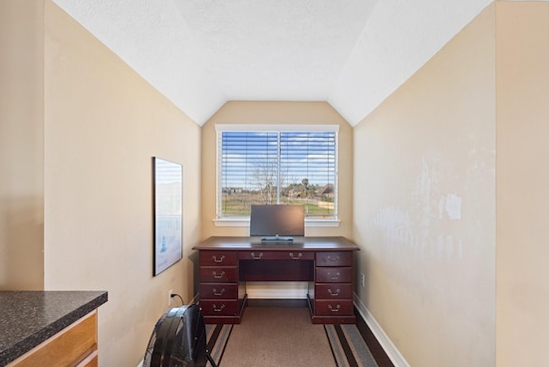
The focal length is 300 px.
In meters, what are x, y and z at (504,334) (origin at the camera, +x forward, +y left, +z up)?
(1.25, -0.98, -0.64)

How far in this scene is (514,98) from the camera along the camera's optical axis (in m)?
1.23

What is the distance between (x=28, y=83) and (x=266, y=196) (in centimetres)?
289

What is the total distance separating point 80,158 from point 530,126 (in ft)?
6.89

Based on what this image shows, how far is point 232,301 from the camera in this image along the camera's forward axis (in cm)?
313

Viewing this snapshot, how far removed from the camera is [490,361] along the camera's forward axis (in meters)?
1.28

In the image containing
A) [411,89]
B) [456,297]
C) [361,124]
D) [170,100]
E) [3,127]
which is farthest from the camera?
[361,124]

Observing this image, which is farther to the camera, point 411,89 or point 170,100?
point 170,100

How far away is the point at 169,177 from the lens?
270 cm

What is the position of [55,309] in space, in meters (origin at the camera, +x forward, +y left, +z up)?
(1.01, 0.73, -0.42)

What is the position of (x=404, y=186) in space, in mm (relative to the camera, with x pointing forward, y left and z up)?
(2241, -994, -25)

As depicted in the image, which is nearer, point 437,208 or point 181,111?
point 437,208

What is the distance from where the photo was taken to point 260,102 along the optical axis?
3.85 m

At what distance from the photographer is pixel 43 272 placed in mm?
1303

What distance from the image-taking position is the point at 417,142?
2.00 meters

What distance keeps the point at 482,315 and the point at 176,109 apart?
2820 millimetres

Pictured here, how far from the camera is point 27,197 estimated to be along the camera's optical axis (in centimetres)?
129

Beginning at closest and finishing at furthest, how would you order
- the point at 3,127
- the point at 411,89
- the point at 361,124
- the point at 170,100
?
the point at 3,127
the point at 411,89
the point at 170,100
the point at 361,124

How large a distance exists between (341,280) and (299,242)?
2.04ft

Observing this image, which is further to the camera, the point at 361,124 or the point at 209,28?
the point at 361,124

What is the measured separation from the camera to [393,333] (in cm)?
242

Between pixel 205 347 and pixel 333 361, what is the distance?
1410 mm

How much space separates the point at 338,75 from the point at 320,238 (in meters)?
1.91
